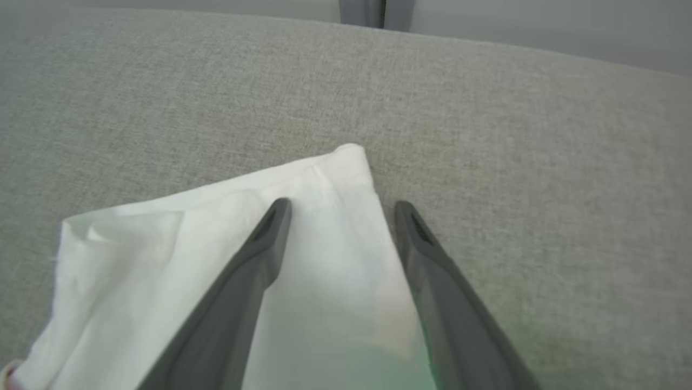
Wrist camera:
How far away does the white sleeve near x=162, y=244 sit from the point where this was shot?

10.8 centimetres

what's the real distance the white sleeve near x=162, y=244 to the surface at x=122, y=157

5.2 centimetres

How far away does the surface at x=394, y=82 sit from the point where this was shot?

13.9 centimetres

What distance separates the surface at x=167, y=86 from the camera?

14.0 centimetres

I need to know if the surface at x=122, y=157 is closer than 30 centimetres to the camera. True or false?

True

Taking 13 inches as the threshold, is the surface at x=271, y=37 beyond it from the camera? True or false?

False

